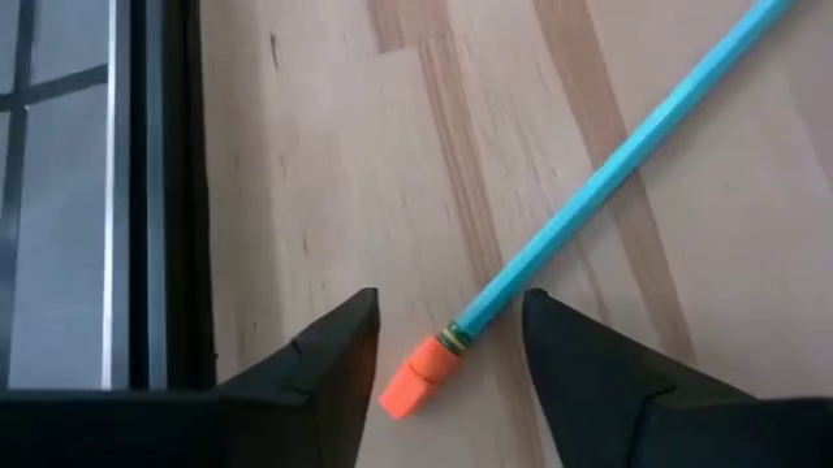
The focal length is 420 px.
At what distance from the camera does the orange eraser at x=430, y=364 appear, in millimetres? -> Roughly 113 millimetres
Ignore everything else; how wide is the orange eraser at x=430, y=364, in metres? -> Roughly 0.011 metres
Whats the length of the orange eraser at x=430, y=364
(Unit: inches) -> Roughly 0.9 inches
